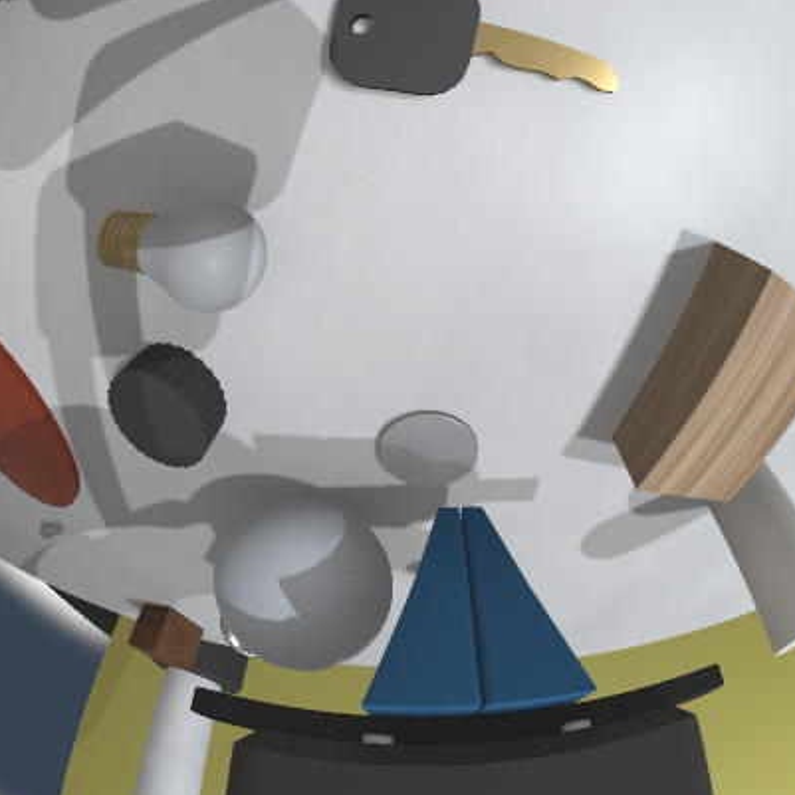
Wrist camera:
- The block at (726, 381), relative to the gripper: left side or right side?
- right
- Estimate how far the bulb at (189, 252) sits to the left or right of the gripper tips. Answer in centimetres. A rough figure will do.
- left 5 centimetres
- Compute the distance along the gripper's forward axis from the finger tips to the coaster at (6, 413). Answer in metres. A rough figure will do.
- roughly 0.01 metres
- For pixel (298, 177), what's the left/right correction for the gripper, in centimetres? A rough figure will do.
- left 3 centimetres
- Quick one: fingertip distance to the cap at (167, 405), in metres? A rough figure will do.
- roughly 0.08 metres
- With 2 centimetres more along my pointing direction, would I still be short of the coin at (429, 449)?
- no
